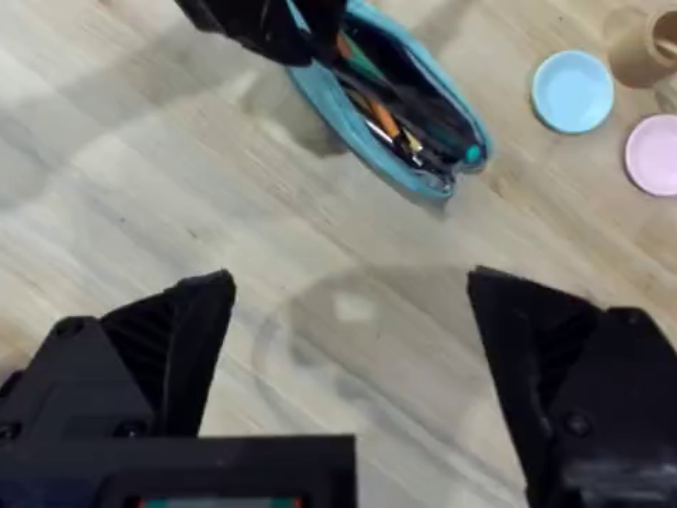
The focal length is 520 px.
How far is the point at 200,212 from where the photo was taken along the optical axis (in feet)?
1.63

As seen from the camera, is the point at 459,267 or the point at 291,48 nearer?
the point at 291,48

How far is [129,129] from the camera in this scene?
1.618 feet

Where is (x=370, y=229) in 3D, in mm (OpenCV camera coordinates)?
(31, -24, 500)

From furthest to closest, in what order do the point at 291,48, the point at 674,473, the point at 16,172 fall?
the point at 16,172 > the point at 291,48 > the point at 674,473

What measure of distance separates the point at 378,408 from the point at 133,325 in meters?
0.39

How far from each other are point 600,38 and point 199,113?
40.0cm

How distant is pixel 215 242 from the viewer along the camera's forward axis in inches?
19.54

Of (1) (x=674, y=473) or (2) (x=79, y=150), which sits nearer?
(1) (x=674, y=473)

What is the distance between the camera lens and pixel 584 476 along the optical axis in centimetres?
9.7

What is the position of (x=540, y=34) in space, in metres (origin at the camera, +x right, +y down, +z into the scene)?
(0.199, -0.216, 0.501)

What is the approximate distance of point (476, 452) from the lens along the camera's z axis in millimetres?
504

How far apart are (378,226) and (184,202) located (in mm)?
188

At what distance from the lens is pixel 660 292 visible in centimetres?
50.6

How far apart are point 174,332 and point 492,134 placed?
42.6 centimetres

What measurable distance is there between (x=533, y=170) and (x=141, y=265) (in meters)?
0.39

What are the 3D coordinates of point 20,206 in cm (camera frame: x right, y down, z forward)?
(-30.0, -4.5, 49.1)

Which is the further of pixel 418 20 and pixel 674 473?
pixel 418 20

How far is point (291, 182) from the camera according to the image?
497 millimetres

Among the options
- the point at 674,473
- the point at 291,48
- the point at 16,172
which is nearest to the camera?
the point at 674,473

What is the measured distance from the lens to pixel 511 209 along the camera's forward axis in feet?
1.65

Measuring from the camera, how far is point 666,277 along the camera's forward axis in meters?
0.51

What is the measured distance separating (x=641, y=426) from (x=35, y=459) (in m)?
0.12
